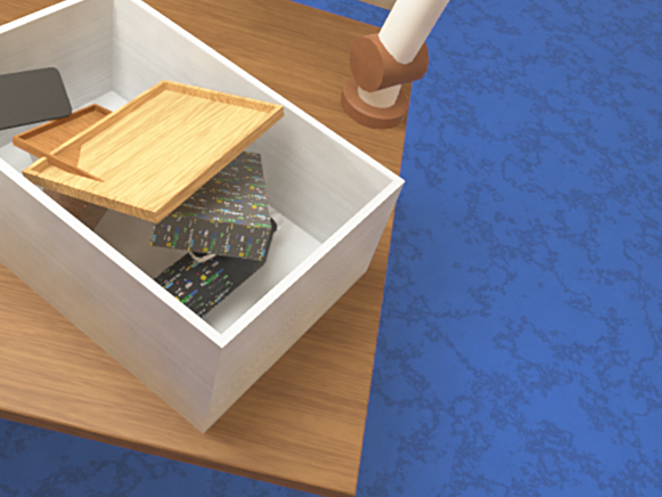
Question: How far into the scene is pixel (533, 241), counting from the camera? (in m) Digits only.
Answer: 2.56

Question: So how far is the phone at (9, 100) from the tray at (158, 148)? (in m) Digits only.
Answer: 0.22

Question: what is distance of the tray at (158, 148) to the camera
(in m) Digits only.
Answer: 1.07

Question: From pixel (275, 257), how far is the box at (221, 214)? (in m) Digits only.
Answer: 0.22

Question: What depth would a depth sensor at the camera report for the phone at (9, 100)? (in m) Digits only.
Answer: 1.06

